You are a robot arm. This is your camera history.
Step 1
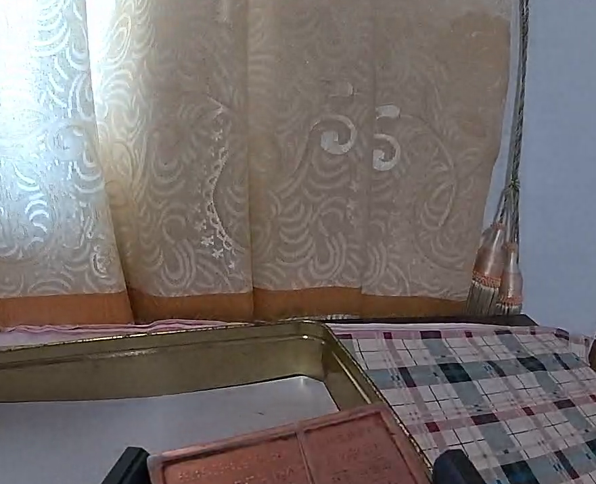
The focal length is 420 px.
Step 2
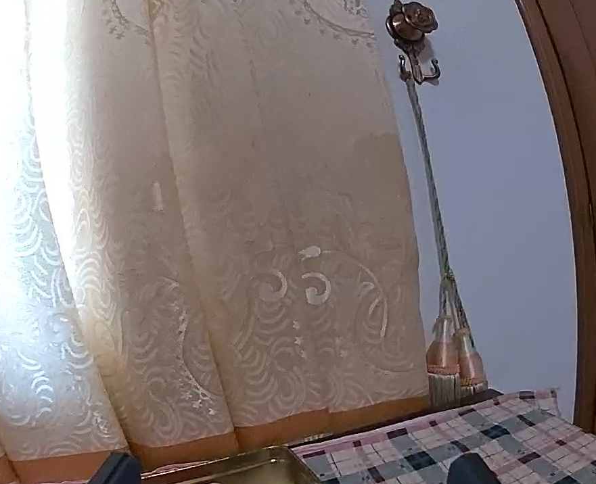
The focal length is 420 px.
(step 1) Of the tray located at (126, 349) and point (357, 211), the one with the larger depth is point (357, 211).
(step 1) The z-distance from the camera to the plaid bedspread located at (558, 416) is 23.9 cm.
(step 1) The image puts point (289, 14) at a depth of 26.2 cm.
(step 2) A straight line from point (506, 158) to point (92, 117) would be 48.5 cm long.
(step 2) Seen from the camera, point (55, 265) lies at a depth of 31.7 cm.
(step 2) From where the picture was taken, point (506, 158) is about 50.5 cm away.
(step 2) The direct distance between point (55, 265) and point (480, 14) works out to 63.3 cm.
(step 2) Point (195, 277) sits 34.7 cm from the camera.
